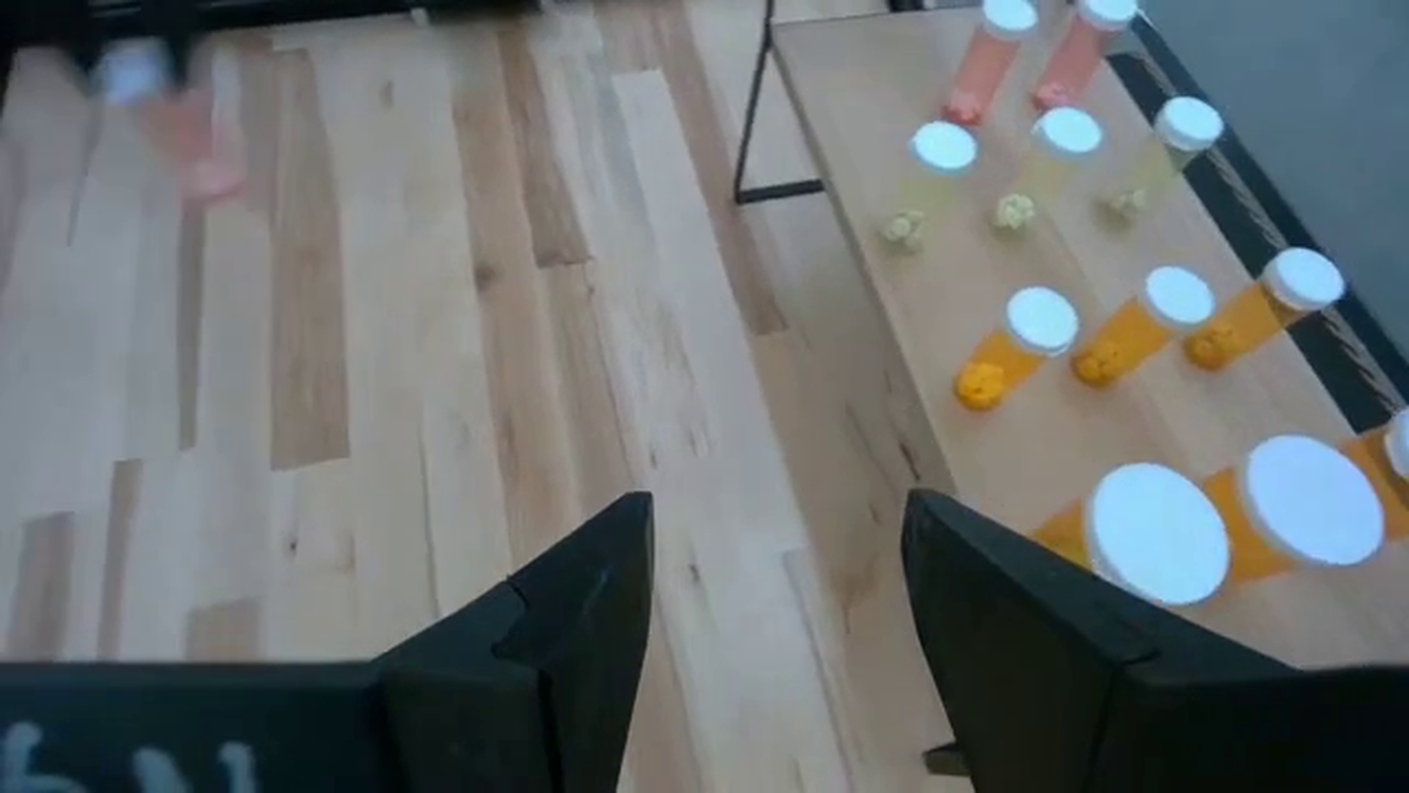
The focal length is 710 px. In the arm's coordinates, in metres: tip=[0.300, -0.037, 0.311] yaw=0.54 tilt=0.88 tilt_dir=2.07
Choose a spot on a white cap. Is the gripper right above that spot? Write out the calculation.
White cap: at (1313, 507)
Spot straight below the gripper: (702, 722)
Gap right in the picture ≈ 0.195 m
Gap up in the picture ≈ 0.047 m
Picture right, in the arm's axes = (cos(yaw), sin(yaw)) = (cos(0.54), sin(0.54)) = (0.858, 0.514)
Picture up, in the arm's axes = (-sin(yaw), cos(yaw)) = (-0.514, 0.858)
Move = gap right × picture right + gap up × picture up = 0.195 × (0.858, 0.514) + 0.047 × (-0.514, 0.858) = (0.143, 0.141) m
Target = tip + move = (0.300, -0.037) + (0.143, 0.141) = (0.443, 0.104) m
Distance to move = √(0.143² + 0.141²) = 0.201 m
Lined up (within 0.02 m)? 0.201 ≥ 0.02, so no
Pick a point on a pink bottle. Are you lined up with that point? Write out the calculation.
Pink bottle: at (1079, 73)
Spot straight below the gripper: (702, 722)
Gap right in the picture ≈ 0.195 m
Gap up in the picture ≈ 0.303 m
Picture right, in the arm's axes = (cos(yaw), sin(yaw)) = (cos(0.54), sin(0.54)) = (0.858, 0.514)
Picture up, in the arm's axes = (-sin(yaw), cos(yaw)) = (-0.514, 0.858)
Move = gap right × picture right + gap up × picture up = 0.195 × (0.858, 0.514) + 0.303 × (-0.514, 0.858) = (0.012, 0.360) m
Target = tip + move = (0.300, -0.037) + (0.012, 0.360) = (0.312, 0.323) m
Distance to move = √(0.012² + 0.360²) = 0.360 m
Lined up (within 0.02 m)? 0.360 ≥ 0.02, so no
